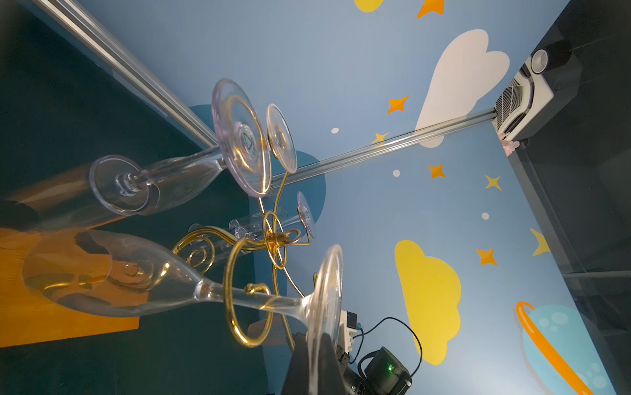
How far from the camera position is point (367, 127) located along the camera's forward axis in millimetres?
698

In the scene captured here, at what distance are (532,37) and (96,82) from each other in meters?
0.901

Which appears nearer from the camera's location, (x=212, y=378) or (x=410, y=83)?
(x=212, y=378)

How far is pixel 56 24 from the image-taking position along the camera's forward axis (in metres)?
0.343

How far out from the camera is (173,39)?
1.290 feet

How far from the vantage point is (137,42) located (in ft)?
1.276

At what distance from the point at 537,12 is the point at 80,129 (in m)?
0.873

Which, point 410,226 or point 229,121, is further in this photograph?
point 410,226

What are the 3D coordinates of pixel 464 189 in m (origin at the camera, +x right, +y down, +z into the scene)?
(0.495, -0.079, 0.713)

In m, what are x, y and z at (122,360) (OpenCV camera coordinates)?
(-0.294, 0.211, 0.344)

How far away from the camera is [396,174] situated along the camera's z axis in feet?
2.539

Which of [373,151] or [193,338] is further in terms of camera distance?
[373,151]

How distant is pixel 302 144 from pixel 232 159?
631mm

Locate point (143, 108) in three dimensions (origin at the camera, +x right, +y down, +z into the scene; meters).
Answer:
(-0.365, -0.218, 0.480)

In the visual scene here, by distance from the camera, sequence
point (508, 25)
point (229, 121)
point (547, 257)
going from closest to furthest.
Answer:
point (229, 121), point (508, 25), point (547, 257)

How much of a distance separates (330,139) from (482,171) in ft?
1.639

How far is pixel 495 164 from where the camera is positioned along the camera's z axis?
2.312ft

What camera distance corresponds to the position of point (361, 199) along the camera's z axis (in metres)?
0.790

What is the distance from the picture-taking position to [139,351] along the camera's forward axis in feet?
1.220

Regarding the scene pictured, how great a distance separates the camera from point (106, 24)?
358mm

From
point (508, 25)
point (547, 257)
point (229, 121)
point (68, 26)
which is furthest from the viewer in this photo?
point (547, 257)

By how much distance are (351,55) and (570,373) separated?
928 mm

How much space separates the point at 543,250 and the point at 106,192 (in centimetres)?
95.3
